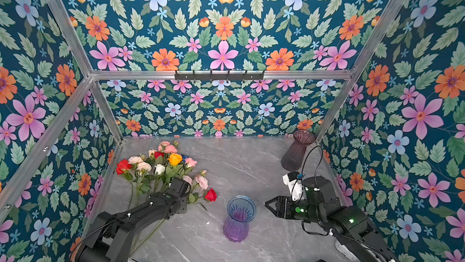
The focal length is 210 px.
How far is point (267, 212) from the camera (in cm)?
93.6
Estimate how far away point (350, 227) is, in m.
0.463
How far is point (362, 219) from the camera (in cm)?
47.5
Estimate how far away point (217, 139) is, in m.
1.220
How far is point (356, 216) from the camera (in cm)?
47.8
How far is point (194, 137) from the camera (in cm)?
125.2
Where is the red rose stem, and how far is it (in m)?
(210, 196), 0.945 m
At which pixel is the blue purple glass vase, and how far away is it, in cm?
(242, 210), 77.0 cm
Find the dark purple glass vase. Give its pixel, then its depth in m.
(292, 160), 1.062 m
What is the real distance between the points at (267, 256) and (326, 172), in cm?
56.1
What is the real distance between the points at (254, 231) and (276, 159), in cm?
42.7
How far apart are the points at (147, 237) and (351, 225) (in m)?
0.720
